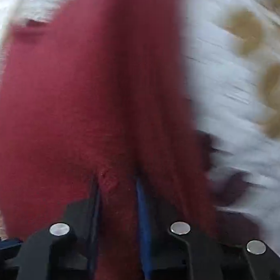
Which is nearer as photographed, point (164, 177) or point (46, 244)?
point (46, 244)

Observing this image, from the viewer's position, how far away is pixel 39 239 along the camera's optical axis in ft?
0.248

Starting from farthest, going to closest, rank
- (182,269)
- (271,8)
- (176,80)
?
(176,80) > (271,8) > (182,269)

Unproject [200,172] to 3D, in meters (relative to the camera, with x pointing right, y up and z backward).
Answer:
(0.032, -0.018, -0.131)

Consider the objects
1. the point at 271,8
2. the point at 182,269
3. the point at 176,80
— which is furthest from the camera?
the point at 176,80

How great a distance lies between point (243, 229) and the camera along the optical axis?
4.55 inches

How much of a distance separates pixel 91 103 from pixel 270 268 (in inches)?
4.73

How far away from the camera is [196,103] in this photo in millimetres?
140

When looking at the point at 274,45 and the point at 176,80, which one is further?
the point at 176,80

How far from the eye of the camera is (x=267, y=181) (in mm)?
111

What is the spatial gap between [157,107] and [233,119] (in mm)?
43

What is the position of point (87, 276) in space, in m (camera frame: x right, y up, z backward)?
(-0.016, -0.045, -0.071)

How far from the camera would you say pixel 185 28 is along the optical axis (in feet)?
0.490

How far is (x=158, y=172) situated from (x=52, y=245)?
0.070m

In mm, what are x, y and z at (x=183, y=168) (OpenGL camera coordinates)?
(23, -15, -131)

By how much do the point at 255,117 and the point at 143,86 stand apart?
0.219 feet

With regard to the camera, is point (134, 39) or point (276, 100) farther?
point (134, 39)

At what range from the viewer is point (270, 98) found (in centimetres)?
11.3

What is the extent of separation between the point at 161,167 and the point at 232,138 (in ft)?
0.134

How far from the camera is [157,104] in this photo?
0.141 meters

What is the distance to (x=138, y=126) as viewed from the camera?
0.452 feet

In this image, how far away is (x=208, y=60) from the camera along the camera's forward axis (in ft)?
0.453
